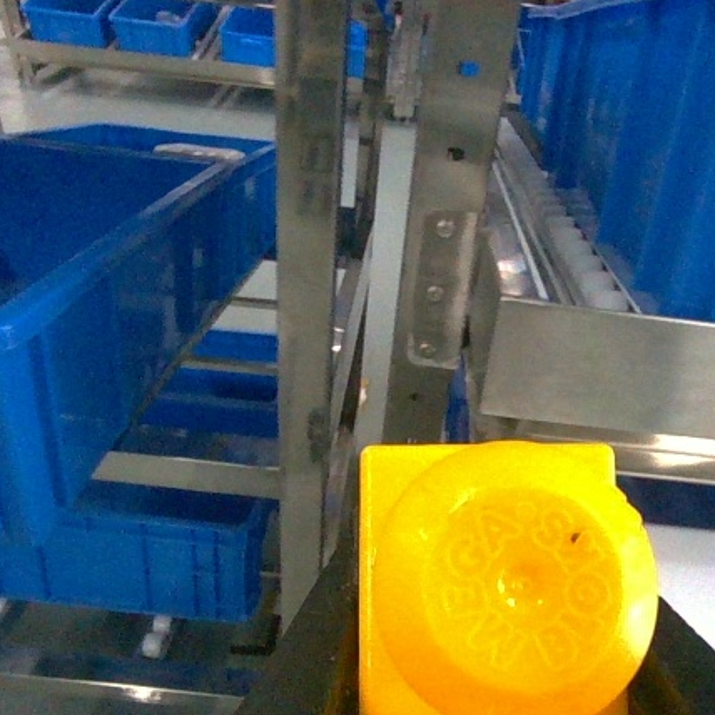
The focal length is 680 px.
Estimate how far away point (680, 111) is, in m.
0.34
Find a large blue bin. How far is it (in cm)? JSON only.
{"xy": [72, 333], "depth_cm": 44.0}
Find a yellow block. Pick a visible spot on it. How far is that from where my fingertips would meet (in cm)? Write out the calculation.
Where the fingertips would meet: pixel (467, 565), depth ≈ 10.0 cm
Yellow block: pixel (512, 578), depth ≈ 6.8 cm
Ahead = object depth - fingertip depth = 6.8 - 10.0 = -3.2 cm
Right of the fingertips ≈ 0.2 cm
Down from the fingertips ≈ -0.6 cm
Total distance = √(ahead² + right² + down²) = √((-3.2)² + 0.2² + (-0.6)²) = 3.3 cm
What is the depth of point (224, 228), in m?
0.80
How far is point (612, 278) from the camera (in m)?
0.41
